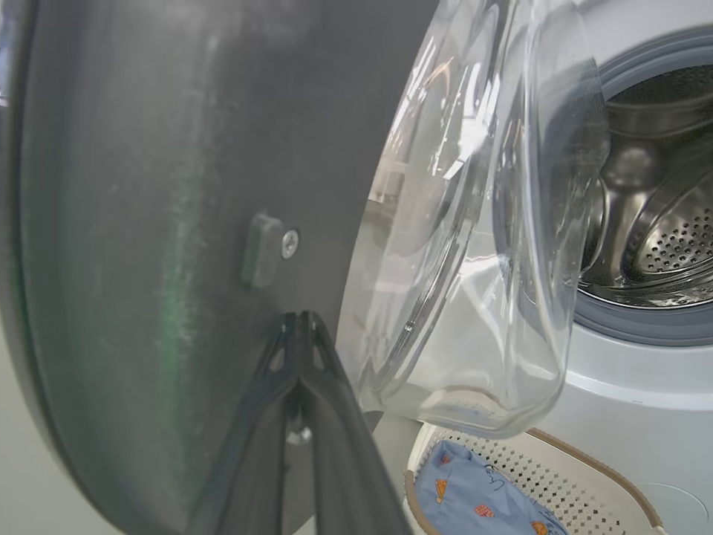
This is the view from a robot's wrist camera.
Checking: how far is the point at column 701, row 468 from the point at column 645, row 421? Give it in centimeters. ~8.6 centimeters.
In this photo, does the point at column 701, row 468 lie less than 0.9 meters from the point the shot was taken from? Yes.
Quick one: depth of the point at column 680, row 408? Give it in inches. ~18.5 inches.
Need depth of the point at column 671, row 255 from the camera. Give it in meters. ~0.700 meters.
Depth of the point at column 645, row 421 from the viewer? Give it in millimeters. ~493 millimeters.
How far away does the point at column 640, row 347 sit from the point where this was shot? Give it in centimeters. ~48.3 centimeters.
